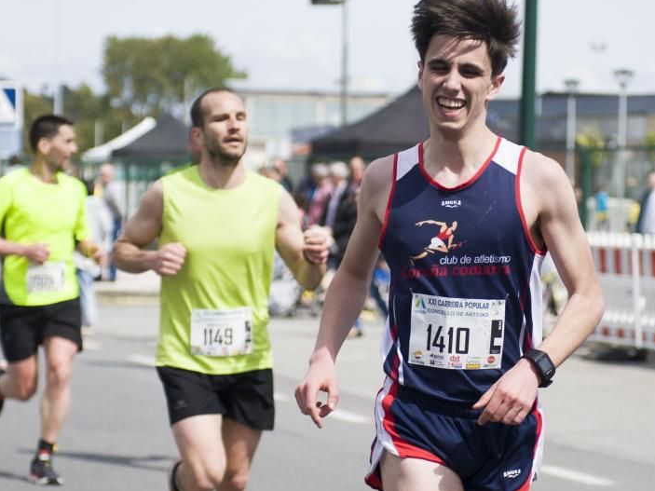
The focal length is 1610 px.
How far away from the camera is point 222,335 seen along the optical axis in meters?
6.17

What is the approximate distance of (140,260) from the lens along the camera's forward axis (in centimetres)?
636

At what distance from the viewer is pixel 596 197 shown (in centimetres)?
1988

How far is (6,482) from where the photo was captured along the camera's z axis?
28.1 feet

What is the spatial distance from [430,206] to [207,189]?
2.41m

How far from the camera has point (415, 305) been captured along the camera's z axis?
409 cm

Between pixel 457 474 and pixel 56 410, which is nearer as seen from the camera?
pixel 457 474

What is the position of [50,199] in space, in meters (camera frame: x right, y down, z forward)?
(-1.50, -0.25, 8.81)

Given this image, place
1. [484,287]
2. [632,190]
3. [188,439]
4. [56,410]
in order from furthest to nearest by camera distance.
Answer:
[632,190]
[56,410]
[188,439]
[484,287]

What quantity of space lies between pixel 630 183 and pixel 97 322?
21.9ft

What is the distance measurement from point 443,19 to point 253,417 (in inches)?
101

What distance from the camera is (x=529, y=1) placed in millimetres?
14624

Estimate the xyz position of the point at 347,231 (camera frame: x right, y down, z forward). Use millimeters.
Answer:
(212, -145, 16688)

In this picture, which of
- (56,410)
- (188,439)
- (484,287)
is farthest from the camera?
(56,410)

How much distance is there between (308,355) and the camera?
15215mm

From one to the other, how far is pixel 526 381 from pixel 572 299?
292mm

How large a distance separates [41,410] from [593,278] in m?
5.09

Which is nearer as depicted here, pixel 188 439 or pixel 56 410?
pixel 188 439

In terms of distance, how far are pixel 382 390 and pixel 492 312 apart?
15.2 inches

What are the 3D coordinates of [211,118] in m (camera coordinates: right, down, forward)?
(-0.45, -0.49, 6.22)

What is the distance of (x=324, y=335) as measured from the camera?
168 inches

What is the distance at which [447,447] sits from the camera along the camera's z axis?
4.03m

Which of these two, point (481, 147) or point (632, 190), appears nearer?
point (481, 147)
